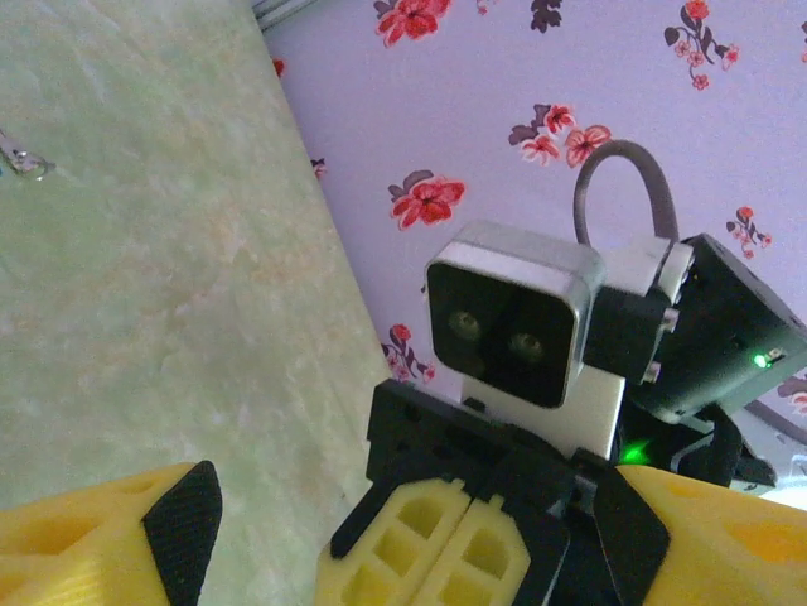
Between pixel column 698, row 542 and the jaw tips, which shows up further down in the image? In the image, pixel column 698, row 542 appears further down.
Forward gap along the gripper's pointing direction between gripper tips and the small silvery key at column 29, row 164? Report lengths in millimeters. About 202 millimeters.
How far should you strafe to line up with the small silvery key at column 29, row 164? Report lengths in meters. 0.213 meters left, approximately.
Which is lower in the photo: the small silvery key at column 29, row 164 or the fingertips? The fingertips are lower in the photo.
